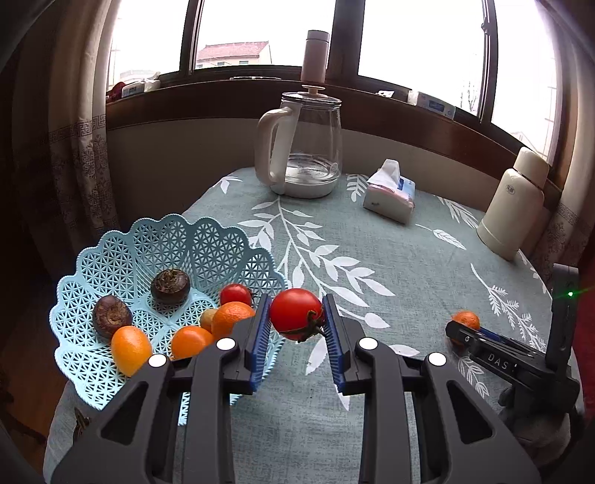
The glossy red tomato at (296, 313) has a depth from the camera of 10.4cm.
The distance of the point at (196, 208) from the glossy red tomato at (296, 313) is about 28.9cm.
In this image, the point at (99, 220) is behind the point at (473, 151) by roughly 13.1cm.
The point at (127, 159) has a depth from the camera of 64.1cm.
The 3D distance between the point at (99, 220) and the point at (127, 159) comes to 25.3cm.
Of the point at (263, 385) and the point at (485, 280), the one in front from the camera's view is the point at (263, 385).
